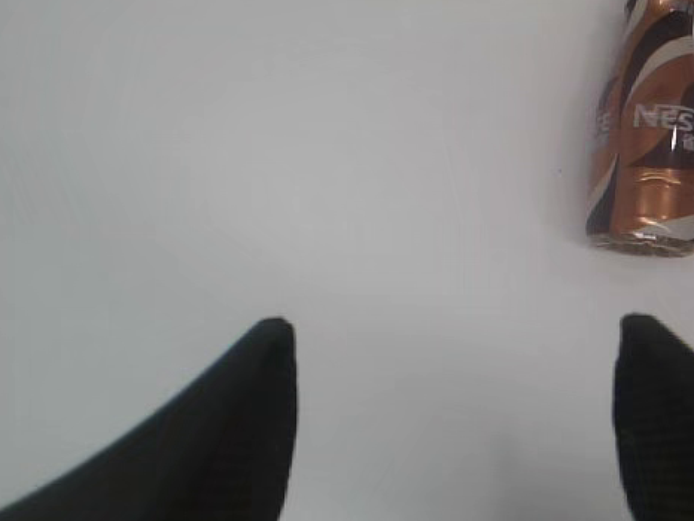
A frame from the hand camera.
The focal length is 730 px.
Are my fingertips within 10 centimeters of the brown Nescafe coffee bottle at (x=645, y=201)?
No
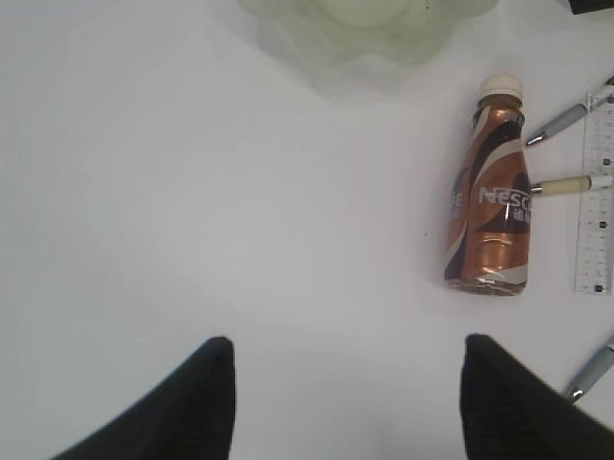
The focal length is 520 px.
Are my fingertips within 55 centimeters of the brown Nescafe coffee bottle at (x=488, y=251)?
Yes
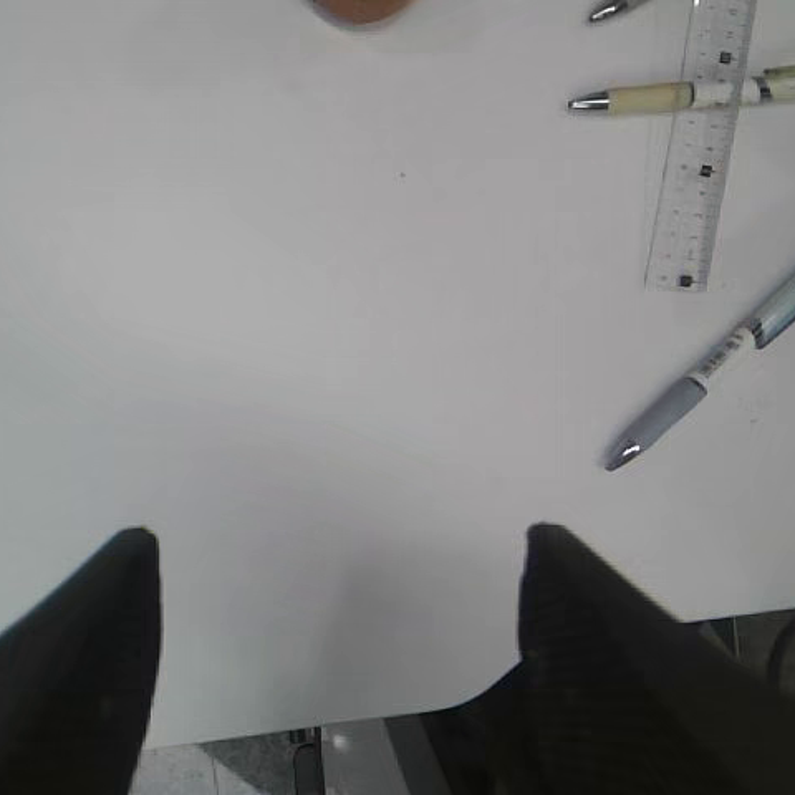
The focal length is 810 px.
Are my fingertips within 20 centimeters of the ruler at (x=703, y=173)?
No
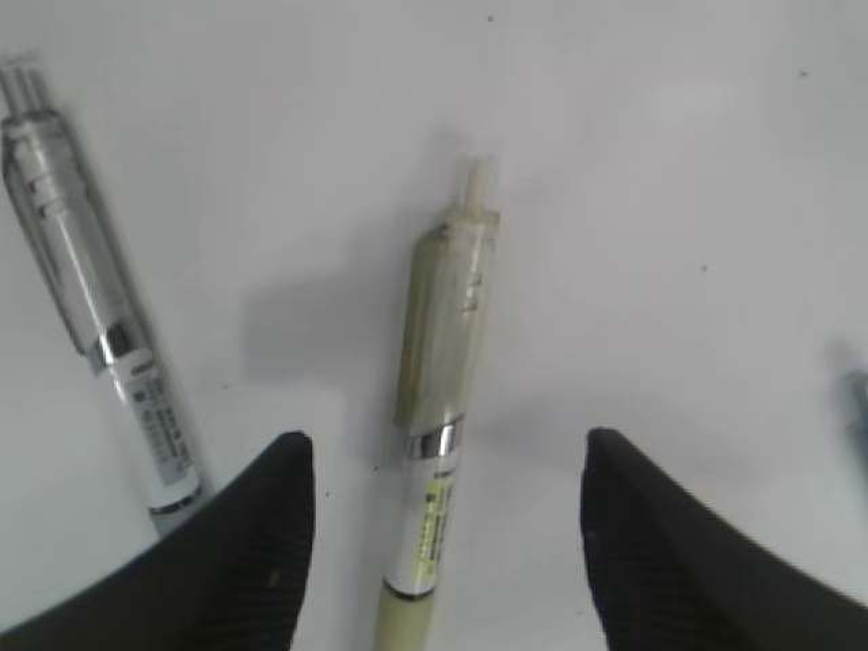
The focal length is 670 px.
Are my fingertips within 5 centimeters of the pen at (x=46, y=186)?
No
